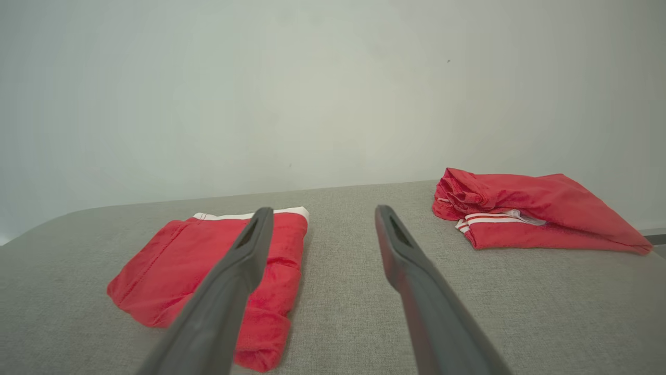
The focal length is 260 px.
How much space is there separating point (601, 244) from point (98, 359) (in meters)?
0.526

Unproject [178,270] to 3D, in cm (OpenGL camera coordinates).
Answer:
(-14.4, -5.7, -23.6)

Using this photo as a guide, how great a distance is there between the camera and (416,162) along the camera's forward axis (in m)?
0.639

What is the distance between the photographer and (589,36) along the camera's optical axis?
1.626ft

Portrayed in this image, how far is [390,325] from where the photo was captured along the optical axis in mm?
222

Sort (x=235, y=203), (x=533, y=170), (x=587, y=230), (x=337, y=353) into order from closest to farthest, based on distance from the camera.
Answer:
(x=337, y=353) < (x=587, y=230) < (x=235, y=203) < (x=533, y=170)

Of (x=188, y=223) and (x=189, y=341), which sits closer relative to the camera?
(x=189, y=341)

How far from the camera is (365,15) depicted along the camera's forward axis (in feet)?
1.687

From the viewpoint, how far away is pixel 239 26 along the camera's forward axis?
0.539m

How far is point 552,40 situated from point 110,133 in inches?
42.29

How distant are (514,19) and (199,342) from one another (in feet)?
2.372

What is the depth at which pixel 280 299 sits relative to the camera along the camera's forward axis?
8.75 inches

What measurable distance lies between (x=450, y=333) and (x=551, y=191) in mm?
349

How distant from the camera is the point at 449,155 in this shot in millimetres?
625

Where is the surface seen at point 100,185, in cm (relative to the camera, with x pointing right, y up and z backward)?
(-69.0, 6.9, -73.5)

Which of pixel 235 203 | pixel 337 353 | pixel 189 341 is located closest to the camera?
pixel 189 341

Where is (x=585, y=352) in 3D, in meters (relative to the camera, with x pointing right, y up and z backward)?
(0.193, -0.111, -0.185)

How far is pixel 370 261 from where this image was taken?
0.289 meters

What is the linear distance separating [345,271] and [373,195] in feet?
0.627

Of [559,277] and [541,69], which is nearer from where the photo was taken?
[559,277]

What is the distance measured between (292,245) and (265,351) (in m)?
0.103

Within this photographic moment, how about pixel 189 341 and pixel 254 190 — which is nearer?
pixel 189 341

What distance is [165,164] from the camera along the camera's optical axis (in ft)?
2.266
